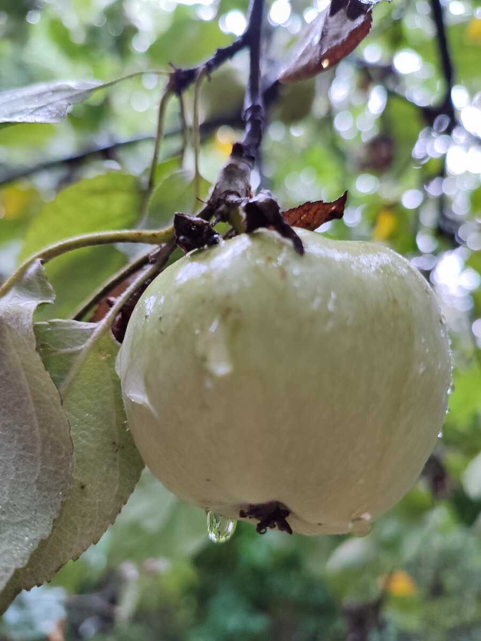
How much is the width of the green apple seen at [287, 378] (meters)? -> 0.059 meters.
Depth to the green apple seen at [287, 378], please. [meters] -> 0.128 meters.
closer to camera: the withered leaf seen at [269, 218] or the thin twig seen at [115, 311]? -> The withered leaf.
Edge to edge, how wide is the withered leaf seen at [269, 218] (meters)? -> 0.008 meters.
